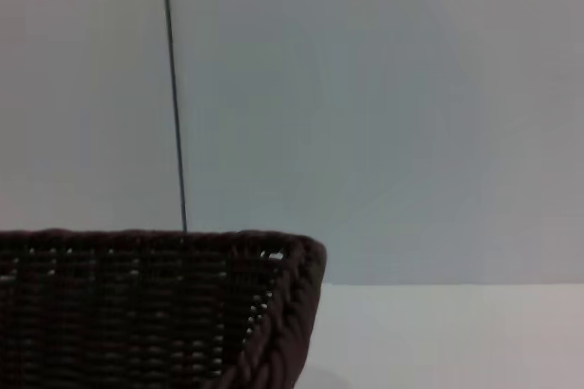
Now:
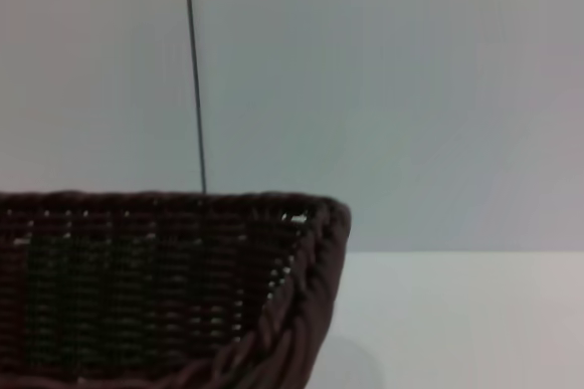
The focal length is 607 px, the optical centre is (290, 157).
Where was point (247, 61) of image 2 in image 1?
[226, 102]
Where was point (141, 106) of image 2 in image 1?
[121, 142]
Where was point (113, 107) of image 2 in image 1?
[94, 143]
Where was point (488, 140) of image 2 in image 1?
[454, 180]
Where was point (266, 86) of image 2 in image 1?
[244, 126]
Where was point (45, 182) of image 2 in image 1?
[24, 216]
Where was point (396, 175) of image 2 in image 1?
[368, 212]
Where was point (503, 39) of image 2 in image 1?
[467, 86]
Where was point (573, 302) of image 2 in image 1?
[535, 337]
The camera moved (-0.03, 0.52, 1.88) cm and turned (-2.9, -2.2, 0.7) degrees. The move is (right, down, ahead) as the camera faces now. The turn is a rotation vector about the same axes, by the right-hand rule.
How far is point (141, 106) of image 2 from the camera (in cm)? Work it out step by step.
Same point in image 1: (121, 142)
Lens distortion: small
With the camera's turn undone = (121, 142) rotated by (2.9, 2.2, -0.7) degrees = (145, 113)
Parallax in y = 113 − 106 = 7 px, too small to triangulate
Depth by eye ≈ 49.7 cm
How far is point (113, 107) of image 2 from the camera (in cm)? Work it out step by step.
Same point in image 1: (94, 143)
Lens distortion: small
With the camera's turn undone = (94, 143) rotated by (2.9, 2.2, -0.7) degrees = (119, 115)
Parallax in y = 115 − 107 = 8 px, too small to triangulate
Depth by eye ≈ 50.0 cm
